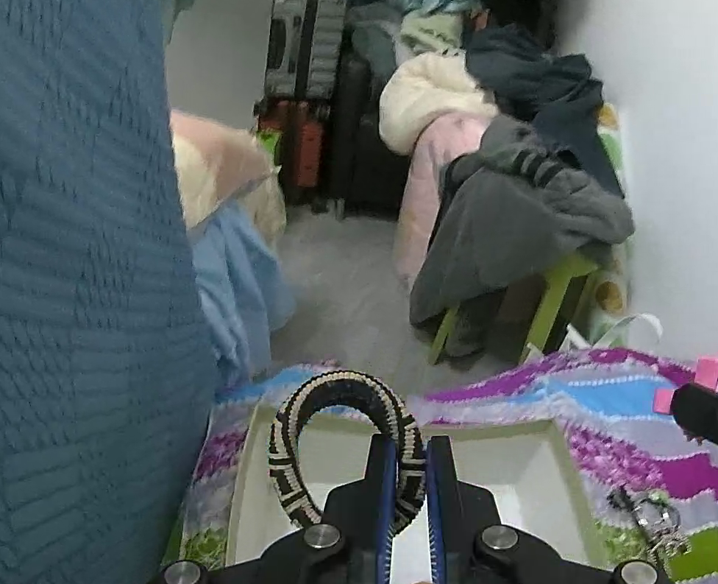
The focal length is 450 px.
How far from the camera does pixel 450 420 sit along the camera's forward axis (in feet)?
1.457

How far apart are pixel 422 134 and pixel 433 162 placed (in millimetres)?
131

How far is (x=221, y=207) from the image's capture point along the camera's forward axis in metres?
0.495

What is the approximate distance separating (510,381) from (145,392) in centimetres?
54.5

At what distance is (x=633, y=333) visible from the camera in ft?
2.448

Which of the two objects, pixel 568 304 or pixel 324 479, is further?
pixel 568 304

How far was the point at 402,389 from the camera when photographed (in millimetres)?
1070

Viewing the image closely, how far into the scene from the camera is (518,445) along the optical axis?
34.6 cm

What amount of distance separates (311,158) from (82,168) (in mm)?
1536

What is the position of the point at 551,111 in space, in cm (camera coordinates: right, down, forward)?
(46.7, -46.2, 100.0)

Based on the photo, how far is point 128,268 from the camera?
0.263 meters

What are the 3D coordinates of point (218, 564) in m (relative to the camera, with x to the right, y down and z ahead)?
(-0.093, 0.166, 0.236)

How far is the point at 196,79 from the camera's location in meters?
1.987

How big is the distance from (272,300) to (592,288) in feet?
2.425

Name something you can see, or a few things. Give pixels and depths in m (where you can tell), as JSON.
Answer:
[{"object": "box", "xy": [555, 484], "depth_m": 0.317}, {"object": "bangle", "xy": [346, 425]}]

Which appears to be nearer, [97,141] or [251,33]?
[97,141]

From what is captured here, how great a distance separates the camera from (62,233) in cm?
19.2
